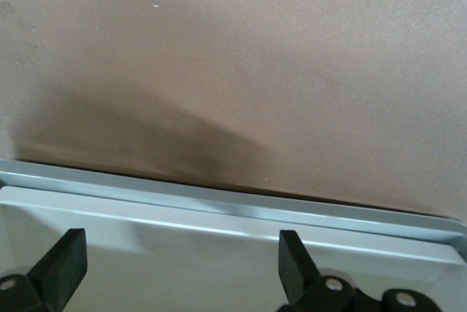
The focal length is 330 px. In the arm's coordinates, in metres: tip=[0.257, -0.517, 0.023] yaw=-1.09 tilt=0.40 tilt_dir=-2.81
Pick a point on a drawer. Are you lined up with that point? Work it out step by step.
Drawer: pixel (227, 202)
Where the gripper would land: (184, 241)
Offset right in the picture ≈ 0.023 m
Offset up in the picture ≈ 0.015 m
Picture right, in the arm's axes = (cos(yaw), sin(yaw)) = (cos(-1.09), sin(-1.09)) = (0.462, -0.887)
Picture up, in the arm's axes = (-sin(yaw), cos(yaw)) = (0.887, 0.462)
Move = offset right * picture right + offset up * picture up = 0.023 * (0.462, -0.887) + 0.015 * (0.887, 0.462) = (0.024, -0.013) m
Goal = tip + move = (0.257, -0.517) + (0.024, -0.013) = (0.281, -0.530) m
Distance to move = sqrt(0.024^2 + (-0.013)^2) = 0.027 m
Lined up (within 0.02 m)? 0.027 >= 0.02, so no
